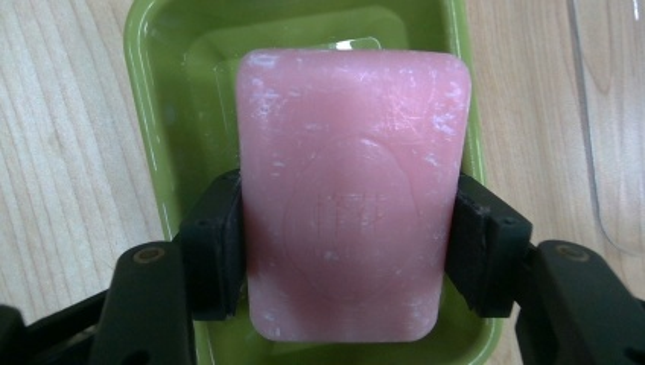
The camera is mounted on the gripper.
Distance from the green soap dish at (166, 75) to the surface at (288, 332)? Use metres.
0.074
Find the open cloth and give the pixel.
no open cloth visible
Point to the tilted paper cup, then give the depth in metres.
tilted paper cup not found
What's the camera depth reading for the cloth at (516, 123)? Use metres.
no cloth visible
